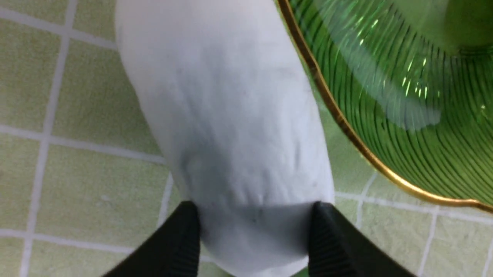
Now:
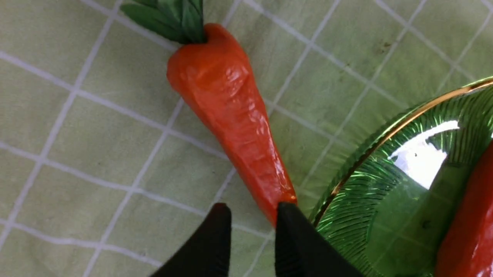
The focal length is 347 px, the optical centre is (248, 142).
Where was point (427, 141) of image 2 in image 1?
out of view
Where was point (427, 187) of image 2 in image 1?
out of view
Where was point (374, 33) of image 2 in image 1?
out of view
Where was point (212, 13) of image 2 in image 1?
out of view
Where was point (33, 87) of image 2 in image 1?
out of view
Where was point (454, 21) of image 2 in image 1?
out of view
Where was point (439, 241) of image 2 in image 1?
out of view
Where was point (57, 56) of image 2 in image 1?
out of view
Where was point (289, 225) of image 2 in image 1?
on the gripper
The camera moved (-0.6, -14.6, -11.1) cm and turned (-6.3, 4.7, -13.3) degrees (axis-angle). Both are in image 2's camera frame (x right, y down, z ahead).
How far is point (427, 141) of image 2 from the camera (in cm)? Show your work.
Same point in image 1: out of view, so can't triangulate
Depth ≈ 23.3 cm
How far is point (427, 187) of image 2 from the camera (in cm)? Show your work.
Same point in image 1: out of view, so can't triangulate
Depth ≈ 25.2 cm
